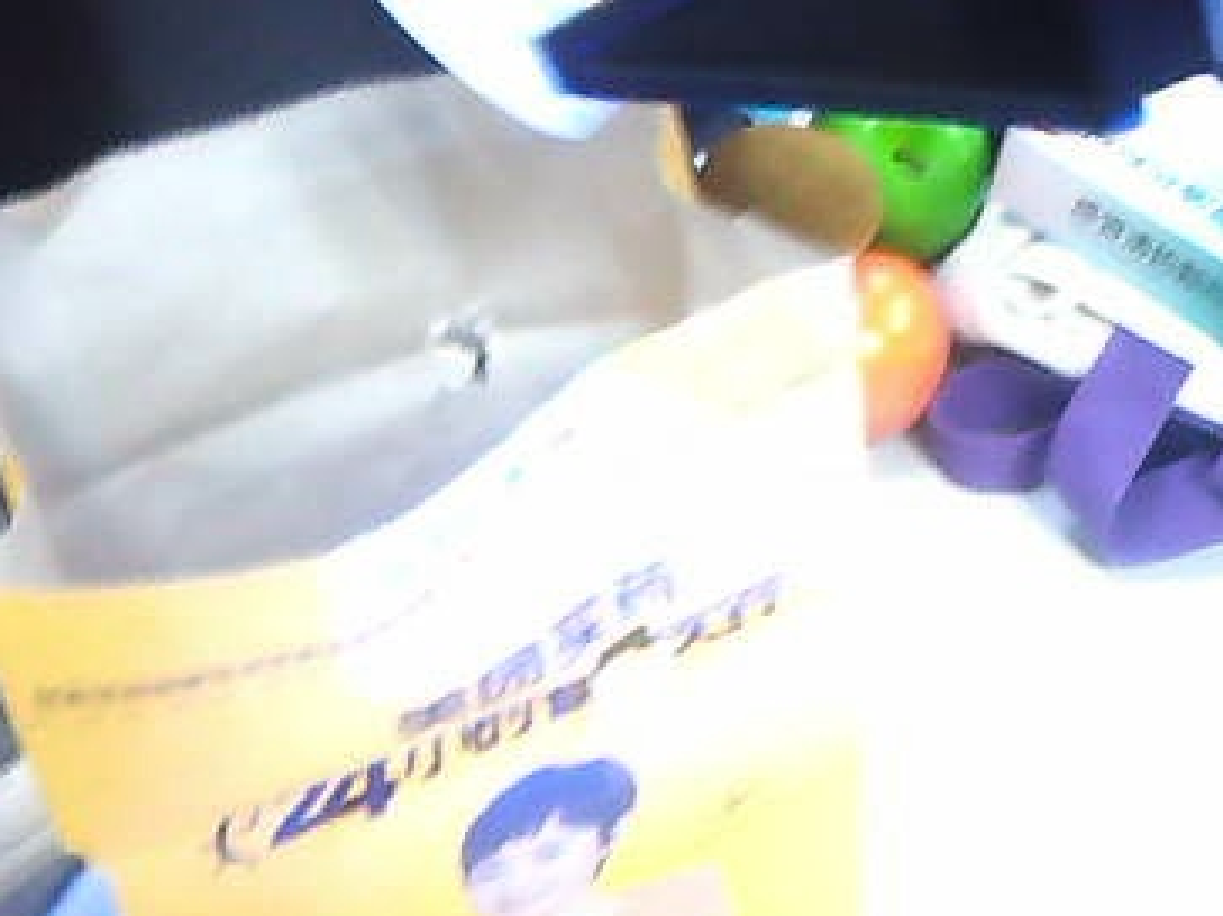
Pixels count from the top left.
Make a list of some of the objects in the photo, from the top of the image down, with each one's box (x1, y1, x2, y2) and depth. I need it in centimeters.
1. green ball: [815, 114, 994, 263]; 60.8 cm
2. orange ball: [856, 249, 950, 441]; 58.0 cm

